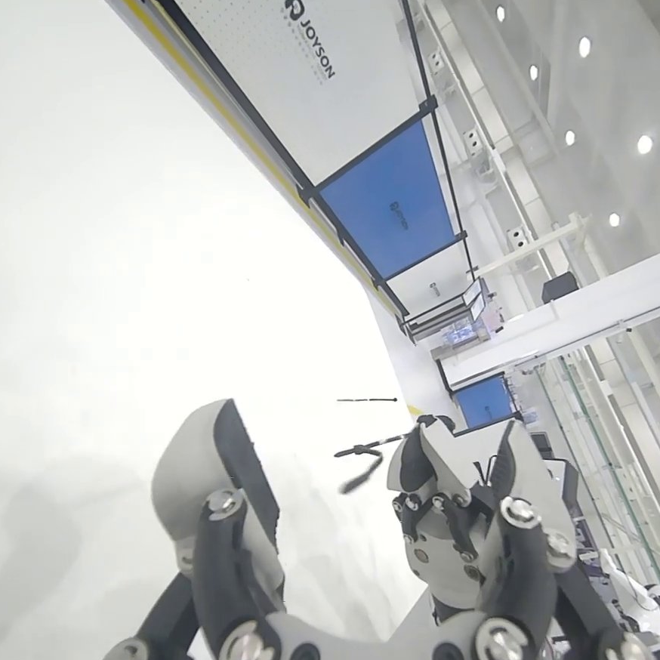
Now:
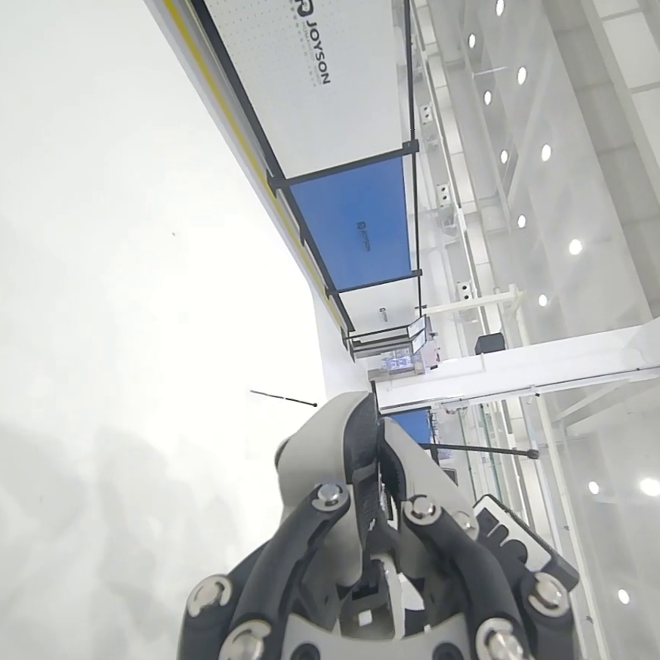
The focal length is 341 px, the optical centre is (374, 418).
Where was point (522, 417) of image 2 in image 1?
[615, 359]
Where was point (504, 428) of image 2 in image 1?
[594, 376]
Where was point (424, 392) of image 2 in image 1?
[494, 358]
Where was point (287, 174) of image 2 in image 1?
[314, 182]
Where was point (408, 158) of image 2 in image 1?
[427, 118]
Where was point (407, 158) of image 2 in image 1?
[426, 118]
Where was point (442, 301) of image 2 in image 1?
[494, 257]
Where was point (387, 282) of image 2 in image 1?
[432, 255]
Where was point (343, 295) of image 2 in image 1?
[390, 282]
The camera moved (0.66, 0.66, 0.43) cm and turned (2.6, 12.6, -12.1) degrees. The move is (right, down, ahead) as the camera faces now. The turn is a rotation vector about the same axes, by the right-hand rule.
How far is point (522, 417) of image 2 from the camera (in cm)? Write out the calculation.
Same point in image 1: (615, 359)
Lens distortion: small
Without the rotation = (615, 359) rotated by (-2.6, -12.6, 12.1) degrees = (520, 419)
Parallax in x = 520 - 522 = -2 px, too small to triangulate
Estimated depth ~ 543.0 cm
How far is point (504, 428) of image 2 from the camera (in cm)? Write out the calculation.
Same point in image 1: (594, 376)
Lens distortion: small
Without the rotation = (594, 376) rotated by (-2.6, -12.6, 12.1) degrees = (502, 430)
Parallax in x = 502 - 504 = -2 px, too small to triangulate
Estimated depth ~ 542.6 cm
